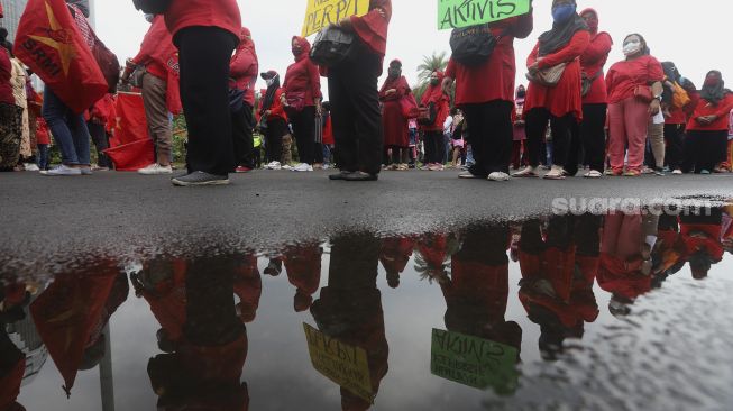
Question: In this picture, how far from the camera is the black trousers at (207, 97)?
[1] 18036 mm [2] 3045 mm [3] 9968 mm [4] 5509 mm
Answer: [2]

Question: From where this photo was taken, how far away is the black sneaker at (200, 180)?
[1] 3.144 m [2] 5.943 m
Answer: [1]

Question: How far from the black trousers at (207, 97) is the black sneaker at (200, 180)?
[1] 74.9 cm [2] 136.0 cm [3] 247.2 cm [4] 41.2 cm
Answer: [4]

